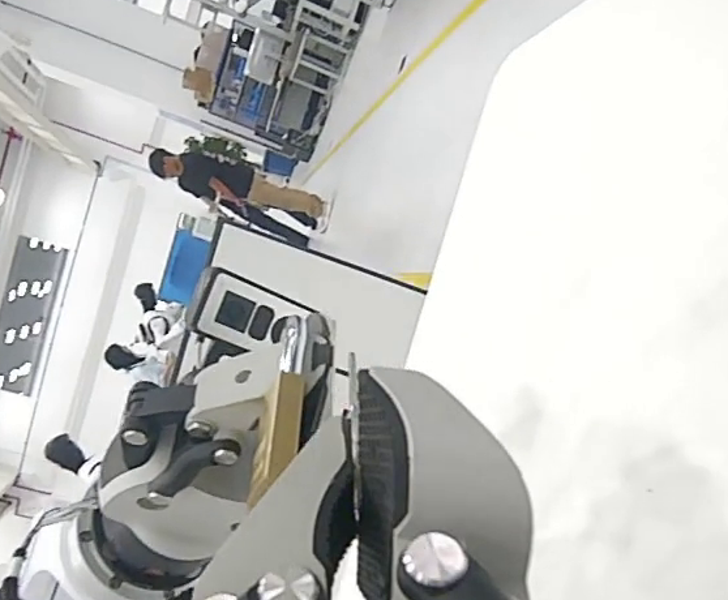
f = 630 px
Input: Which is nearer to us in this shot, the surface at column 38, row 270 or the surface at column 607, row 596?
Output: surface at column 607, row 596
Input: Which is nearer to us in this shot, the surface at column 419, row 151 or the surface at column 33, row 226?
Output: surface at column 419, row 151
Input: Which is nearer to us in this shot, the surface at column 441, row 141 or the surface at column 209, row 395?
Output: surface at column 209, row 395
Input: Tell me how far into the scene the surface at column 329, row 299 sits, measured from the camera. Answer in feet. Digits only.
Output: 8
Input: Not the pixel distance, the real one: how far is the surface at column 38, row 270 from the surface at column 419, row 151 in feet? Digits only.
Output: 14
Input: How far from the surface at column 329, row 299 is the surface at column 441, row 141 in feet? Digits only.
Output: 4
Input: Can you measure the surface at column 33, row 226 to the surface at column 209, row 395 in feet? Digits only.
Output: 22
